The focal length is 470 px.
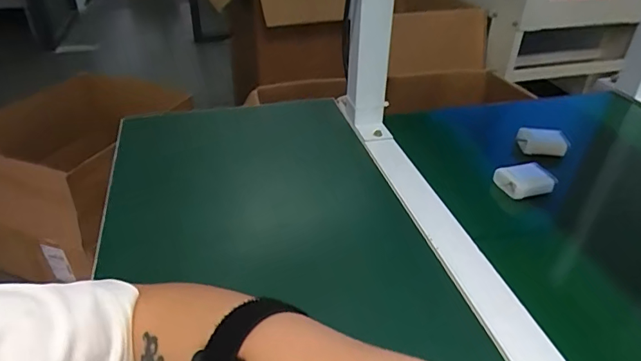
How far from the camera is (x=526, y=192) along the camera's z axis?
500 millimetres

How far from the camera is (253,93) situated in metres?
1.076

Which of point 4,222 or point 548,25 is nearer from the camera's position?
point 4,222

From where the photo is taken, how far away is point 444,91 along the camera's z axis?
4.067ft

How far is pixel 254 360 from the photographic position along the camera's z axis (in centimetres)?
21.2

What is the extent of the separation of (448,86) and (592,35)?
2.945 ft

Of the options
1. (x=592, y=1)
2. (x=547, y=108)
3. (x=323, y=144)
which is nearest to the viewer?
(x=323, y=144)

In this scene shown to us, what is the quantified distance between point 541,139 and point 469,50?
4.338 feet

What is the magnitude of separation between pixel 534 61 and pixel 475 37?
0.758ft

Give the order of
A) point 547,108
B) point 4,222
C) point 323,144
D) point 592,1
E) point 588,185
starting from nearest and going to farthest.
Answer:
point 323,144 < point 547,108 < point 588,185 < point 4,222 < point 592,1

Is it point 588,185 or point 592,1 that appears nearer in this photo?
point 588,185

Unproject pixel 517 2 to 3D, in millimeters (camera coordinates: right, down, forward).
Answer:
(735, -663, 1750)

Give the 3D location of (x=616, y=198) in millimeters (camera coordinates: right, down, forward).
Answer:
(963, 60, 1524)

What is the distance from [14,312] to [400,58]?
148.8cm

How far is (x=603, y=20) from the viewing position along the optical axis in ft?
5.562

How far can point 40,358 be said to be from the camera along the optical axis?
210 millimetres

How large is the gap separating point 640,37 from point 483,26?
115.6 centimetres

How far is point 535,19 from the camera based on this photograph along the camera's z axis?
1649 mm

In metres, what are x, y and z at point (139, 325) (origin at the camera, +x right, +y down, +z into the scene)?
(-0.100, 0.080, 0.259)

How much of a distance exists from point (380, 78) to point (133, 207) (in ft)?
1.446

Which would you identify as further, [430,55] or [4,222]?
[430,55]

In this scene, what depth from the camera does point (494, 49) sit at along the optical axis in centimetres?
188.0

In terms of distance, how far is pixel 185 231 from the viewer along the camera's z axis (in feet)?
2.608
